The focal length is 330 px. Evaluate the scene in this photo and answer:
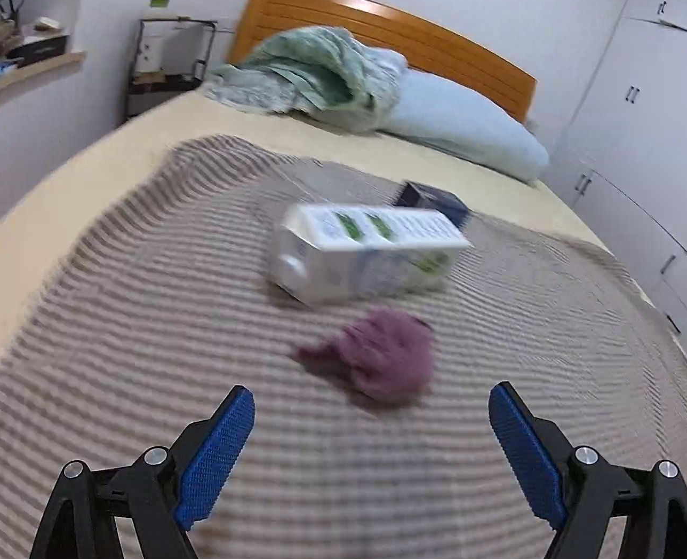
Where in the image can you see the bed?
(108, 348)

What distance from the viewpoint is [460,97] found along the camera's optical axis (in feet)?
3.73

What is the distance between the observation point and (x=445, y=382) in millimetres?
272

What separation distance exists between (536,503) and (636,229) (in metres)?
1.94

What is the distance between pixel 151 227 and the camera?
1.046 feet

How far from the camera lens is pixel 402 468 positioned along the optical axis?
0.20m

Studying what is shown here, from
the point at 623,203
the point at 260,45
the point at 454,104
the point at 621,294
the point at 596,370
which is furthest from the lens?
the point at 623,203

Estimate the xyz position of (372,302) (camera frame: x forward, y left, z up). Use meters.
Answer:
(0.327, -0.029, -0.023)

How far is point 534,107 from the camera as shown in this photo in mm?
1701

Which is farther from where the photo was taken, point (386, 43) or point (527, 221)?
point (386, 43)

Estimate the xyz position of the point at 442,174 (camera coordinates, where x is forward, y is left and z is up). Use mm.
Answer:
(886, -281, 305)

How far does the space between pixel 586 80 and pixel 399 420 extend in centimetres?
259.4

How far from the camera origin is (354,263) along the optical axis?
0.28 m

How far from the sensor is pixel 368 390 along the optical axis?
0.22m

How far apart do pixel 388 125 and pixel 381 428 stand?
107.0 cm

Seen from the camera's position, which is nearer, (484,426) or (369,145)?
(484,426)

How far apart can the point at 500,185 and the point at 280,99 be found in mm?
789

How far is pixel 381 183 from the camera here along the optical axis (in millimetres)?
632
